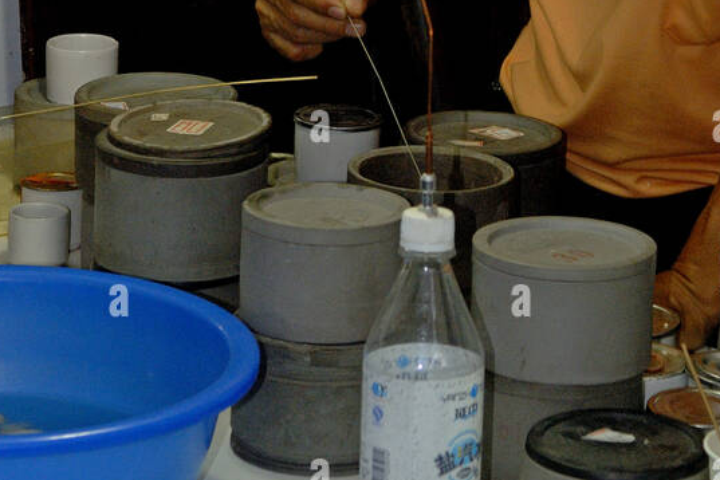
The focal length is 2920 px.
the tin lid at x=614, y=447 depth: 167 cm
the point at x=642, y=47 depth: 232 cm
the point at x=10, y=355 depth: 182 cm
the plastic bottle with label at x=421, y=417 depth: 160 cm
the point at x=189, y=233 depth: 186 cm
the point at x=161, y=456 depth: 162 cm
